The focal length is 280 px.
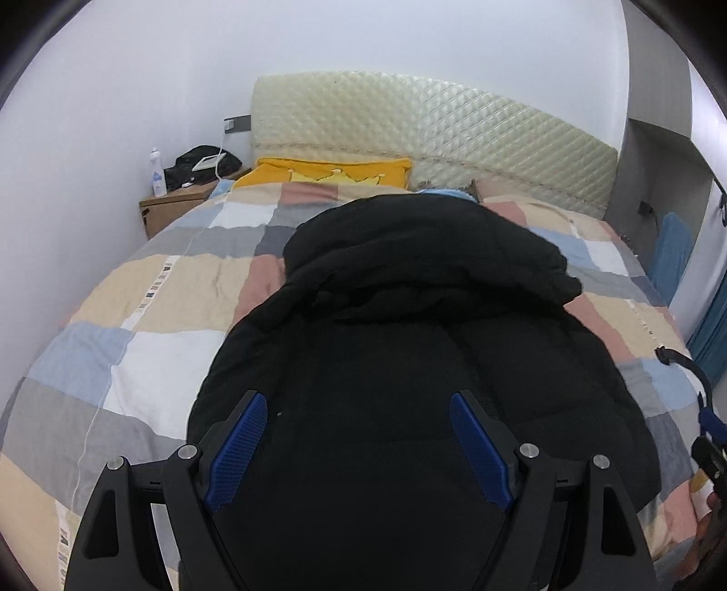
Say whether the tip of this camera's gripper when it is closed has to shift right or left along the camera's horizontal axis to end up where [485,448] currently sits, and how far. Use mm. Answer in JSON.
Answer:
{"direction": "right", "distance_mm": 41}

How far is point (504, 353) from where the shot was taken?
0.310 m

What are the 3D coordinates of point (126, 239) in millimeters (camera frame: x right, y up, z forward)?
(-1019, 340, 867)

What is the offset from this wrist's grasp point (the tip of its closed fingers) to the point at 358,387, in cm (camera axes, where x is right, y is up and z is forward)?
(-0.1, -3.4, 13.9)

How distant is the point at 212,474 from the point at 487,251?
36.8 centimetres

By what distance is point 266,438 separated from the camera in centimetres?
21.9

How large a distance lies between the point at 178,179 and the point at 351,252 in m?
1.161

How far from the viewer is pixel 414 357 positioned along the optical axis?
11.87 inches

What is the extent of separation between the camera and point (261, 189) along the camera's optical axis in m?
0.803

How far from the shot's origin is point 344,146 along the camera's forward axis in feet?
3.281

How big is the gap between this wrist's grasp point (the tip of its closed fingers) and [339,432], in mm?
118

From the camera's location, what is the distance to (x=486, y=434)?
81 mm

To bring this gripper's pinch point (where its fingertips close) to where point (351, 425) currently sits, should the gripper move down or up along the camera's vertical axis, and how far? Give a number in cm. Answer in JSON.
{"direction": "down", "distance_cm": 6.0}

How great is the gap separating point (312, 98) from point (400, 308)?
1.072 m

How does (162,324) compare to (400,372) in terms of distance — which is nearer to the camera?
(400,372)

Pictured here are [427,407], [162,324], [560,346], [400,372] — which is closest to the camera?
[427,407]

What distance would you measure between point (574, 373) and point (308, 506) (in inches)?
13.99

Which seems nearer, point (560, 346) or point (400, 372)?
point (400, 372)

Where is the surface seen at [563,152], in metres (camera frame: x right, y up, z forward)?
(0.912, 0.738, 0.831)

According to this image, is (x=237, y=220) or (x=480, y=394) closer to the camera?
(x=480, y=394)

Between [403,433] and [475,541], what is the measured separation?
0.117 m

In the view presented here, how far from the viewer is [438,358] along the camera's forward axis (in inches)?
11.87

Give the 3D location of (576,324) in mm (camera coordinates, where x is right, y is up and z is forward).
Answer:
(381, -12, 383)

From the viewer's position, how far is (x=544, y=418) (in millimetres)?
233

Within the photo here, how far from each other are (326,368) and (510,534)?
0.262m

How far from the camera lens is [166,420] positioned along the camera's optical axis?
9.92 inches

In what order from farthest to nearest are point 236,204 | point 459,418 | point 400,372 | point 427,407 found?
point 236,204 > point 400,372 > point 427,407 > point 459,418
